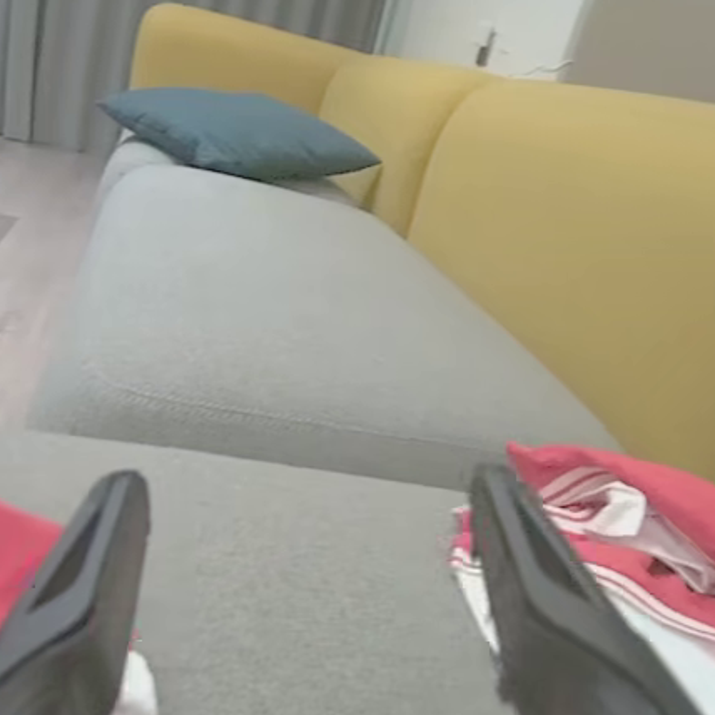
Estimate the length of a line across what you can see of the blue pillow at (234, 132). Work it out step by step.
True size: about 64.2 cm
Opposite edges: (100, 105), (379, 161)
Apparent size = sqrt((379 - 100)^2 + (161 - 105)^2) = 285 px
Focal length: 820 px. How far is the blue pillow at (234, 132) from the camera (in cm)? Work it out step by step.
Depth = focal length * true size / apparent size = 820 * 64.2 / 285 = 184.7 cm
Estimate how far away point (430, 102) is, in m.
1.737
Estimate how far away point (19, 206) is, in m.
2.440
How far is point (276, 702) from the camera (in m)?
0.305
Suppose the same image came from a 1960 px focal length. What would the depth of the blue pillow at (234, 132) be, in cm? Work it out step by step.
Depth = focal length * true size / apparent size = 1960 * 64.2 / 285 = 441.5 cm
